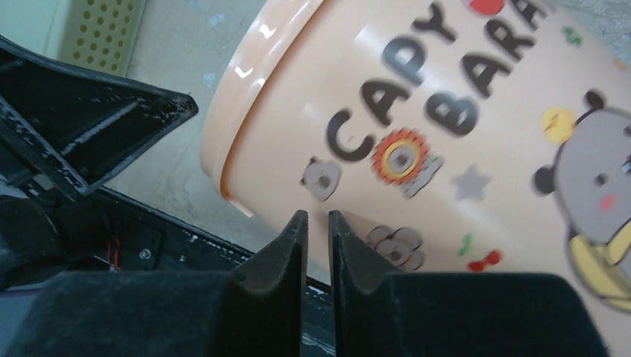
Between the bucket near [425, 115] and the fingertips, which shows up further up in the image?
the bucket near [425, 115]
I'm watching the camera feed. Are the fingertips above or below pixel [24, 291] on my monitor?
above
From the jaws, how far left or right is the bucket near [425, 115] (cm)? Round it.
4 centimetres to the right
